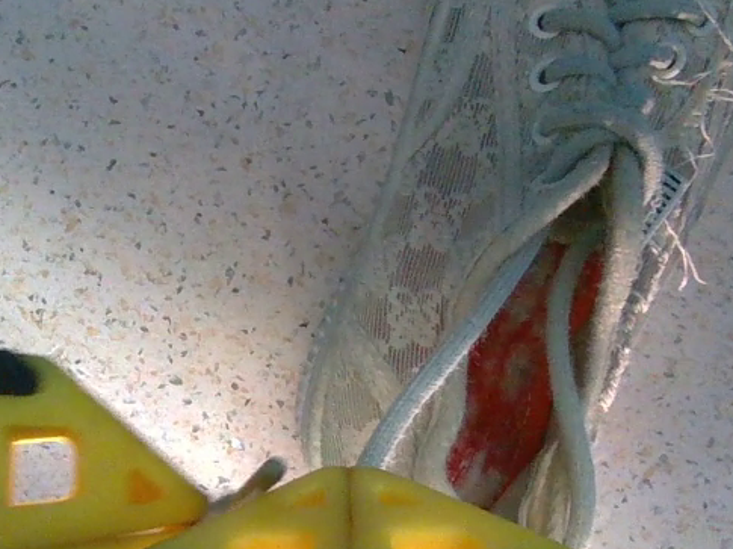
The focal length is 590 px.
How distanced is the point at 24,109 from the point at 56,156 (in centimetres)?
2.0

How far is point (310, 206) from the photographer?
19.8cm

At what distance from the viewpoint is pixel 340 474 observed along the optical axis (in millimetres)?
86

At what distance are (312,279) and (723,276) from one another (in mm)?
134

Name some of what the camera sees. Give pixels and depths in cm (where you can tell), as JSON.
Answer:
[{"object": "sneaker", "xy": [432, 242], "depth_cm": 14.0}, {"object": "speckled tabletop", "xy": [85, 138], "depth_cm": 19.9}, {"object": "flat pale lace", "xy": [463, 347]}]

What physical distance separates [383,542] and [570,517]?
7.4 cm

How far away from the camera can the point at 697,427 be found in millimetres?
196

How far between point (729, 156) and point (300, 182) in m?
0.14

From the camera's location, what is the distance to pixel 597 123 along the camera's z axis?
12.1 centimetres

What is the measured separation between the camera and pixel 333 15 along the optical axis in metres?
0.20

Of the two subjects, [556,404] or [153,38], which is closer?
[556,404]

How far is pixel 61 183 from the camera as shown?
0.20 m

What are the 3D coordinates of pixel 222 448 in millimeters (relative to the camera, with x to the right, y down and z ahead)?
(-49, 60, 201)

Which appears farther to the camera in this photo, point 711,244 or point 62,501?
point 711,244

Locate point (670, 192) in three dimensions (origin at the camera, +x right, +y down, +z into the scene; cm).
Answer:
(7.3, -2.0, 14.4)

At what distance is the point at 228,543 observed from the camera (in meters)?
0.07

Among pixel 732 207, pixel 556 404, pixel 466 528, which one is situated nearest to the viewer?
pixel 466 528

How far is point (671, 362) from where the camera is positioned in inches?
7.72
